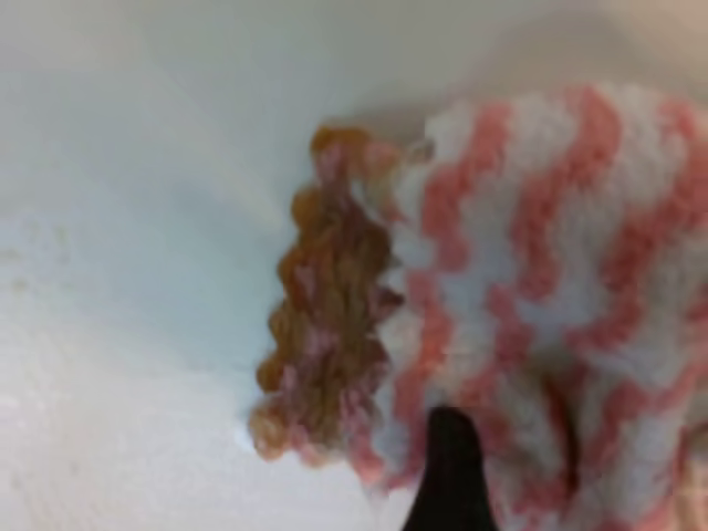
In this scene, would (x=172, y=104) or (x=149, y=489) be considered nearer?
(x=172, y=104)

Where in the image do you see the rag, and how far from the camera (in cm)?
[531, 277], 12.3 cm

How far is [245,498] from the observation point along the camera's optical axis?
0.481ft

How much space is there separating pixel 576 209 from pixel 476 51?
32 millimetres

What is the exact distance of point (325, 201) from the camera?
0.119 metres

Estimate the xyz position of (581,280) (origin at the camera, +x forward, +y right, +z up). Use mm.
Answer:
(119, 42, 1)

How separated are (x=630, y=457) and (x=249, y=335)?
7.3cm

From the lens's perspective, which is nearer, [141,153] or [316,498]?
[141,153]

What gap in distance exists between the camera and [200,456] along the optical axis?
5.58 inches

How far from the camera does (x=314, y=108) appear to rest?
114 millimetres

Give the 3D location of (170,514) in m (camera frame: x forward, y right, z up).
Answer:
(0.148, -0.037, -0.050)

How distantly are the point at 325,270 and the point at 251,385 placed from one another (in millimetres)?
31

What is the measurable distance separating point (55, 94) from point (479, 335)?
8.9 centimetres

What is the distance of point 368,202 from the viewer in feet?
0.437

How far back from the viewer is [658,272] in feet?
0.372

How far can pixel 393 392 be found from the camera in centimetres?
14.1

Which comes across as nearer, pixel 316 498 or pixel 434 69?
pixel 434 69

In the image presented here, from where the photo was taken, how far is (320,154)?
0.379ft
